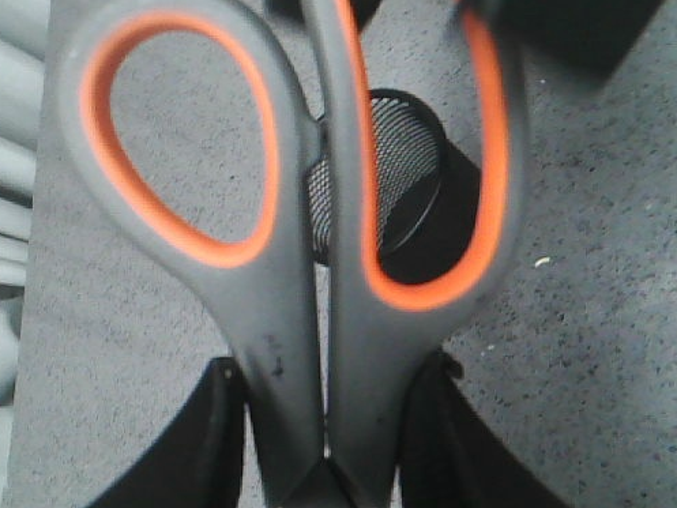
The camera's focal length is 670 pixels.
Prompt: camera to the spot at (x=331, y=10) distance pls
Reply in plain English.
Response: The scene depth at the spot at (x=331, y=10) is 104 millimeters.

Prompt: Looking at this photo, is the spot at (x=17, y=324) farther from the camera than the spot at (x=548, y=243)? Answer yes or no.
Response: yes

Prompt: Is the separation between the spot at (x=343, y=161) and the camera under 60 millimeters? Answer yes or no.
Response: no

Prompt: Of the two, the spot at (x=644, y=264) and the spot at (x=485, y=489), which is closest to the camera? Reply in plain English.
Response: Comparing the spot at (x=644, y=264) and the spot at (x=485, y=489), the smaller distance from the camera belongs to the spot at (x=485, y=489).

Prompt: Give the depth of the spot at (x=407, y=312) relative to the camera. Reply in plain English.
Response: Measured from the camera, the spot at (x=407, y=312) is 108 millimeters away.

